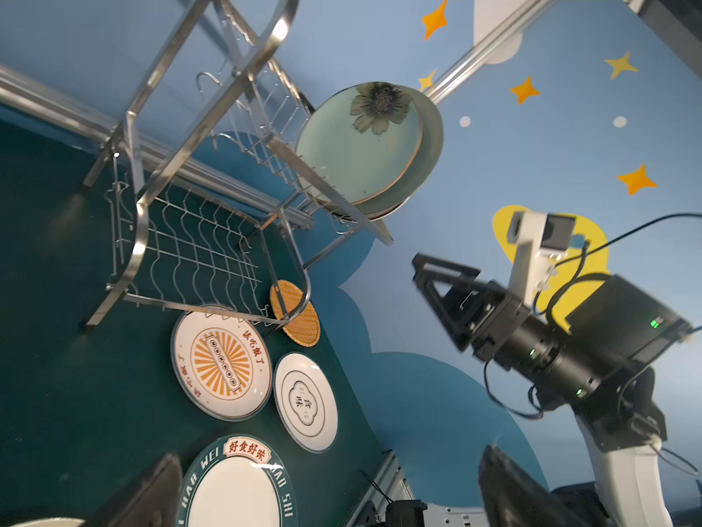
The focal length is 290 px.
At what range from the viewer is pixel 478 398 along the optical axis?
0.736 metres

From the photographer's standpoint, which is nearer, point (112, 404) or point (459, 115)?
point (112, 404)

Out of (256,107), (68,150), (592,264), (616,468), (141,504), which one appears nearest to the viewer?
(141,504)

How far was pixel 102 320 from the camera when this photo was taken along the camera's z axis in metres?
0.350

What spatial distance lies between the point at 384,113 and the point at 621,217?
0.572 meters

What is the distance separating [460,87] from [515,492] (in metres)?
0.929

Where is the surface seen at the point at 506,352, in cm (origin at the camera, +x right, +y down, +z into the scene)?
(15.4, 8.5, 30.0)

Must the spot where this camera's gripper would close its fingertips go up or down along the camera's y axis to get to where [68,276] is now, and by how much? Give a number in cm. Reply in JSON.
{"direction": "up", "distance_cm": 4.5}

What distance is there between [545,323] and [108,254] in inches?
22.23

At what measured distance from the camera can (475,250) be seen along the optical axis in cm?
77.9

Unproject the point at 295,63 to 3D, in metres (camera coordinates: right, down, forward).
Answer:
(-0.107, -0.339, 0.572)

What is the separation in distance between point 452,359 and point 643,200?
1.637 feet

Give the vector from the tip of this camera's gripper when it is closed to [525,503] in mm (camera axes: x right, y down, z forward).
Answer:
(50, -6, -19)

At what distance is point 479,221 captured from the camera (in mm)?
783

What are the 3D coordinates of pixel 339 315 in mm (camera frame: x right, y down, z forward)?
(-40, 157, 901)

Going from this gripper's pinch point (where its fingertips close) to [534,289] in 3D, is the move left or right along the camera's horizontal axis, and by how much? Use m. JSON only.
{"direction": "right", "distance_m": 0.182}

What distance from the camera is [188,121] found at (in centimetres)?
54.5

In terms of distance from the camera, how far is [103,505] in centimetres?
25.6

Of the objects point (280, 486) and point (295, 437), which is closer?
point (280, 486)

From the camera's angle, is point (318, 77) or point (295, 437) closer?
point (295, 437)

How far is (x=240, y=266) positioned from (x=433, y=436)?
638mm

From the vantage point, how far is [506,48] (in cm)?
80.5

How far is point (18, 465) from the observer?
227 millimetres

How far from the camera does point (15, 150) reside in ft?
1.251

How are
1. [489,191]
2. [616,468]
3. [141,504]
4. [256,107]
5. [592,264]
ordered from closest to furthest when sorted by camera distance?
1. [141,504]
2. [256,107]
3. [616,468]
4. [592,264]
5. [489,191]

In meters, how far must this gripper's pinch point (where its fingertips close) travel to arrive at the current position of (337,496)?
0.574

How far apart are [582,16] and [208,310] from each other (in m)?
0.982
